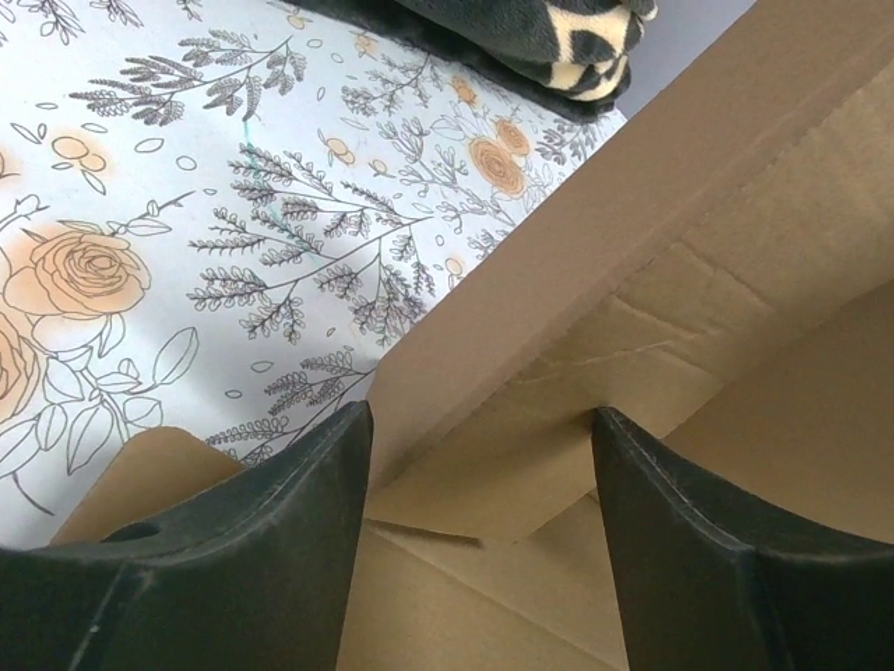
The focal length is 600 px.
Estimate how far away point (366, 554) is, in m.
0.163
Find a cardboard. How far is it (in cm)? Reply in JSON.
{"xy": [868, 125], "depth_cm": 9.7}
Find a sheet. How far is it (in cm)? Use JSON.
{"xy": [214, 182], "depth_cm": 20.0}
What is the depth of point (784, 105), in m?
0.098
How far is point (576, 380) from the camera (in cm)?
13.0
